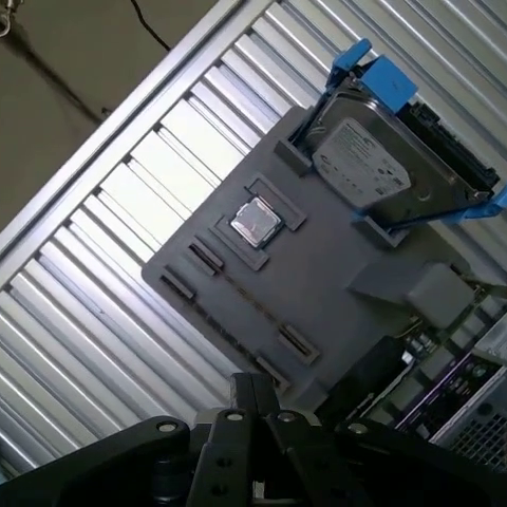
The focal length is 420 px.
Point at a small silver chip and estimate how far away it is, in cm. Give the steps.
Pixel: (257, 222)
Opposite edges: (241, 207), (271, 237)
Apparent size = √((271 − 241)² + (237 − 207)²) = 42 px
True size ≈ 3.6 cm
Distance from the camera = focal length × true size / apparent size = 420 × 3.6 / 42 = 36.0 cm
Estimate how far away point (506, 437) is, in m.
0.27
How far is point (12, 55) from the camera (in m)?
1.10
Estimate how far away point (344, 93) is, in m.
0.23
